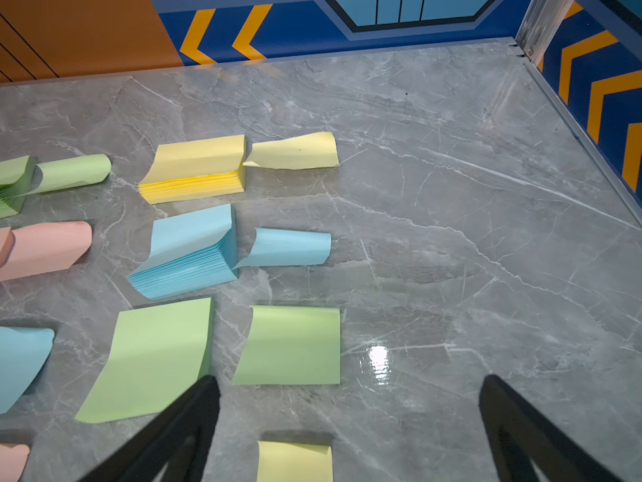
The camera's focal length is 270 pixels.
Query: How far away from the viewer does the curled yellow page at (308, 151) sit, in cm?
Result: 32.3
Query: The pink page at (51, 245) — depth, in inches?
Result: 10.4
